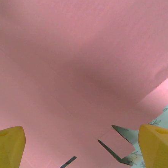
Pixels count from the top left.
Q: How far is the pink sheet located at (78, 61) from the end of the gripper fingers? A rough figure will do.
A: 9 centimeters
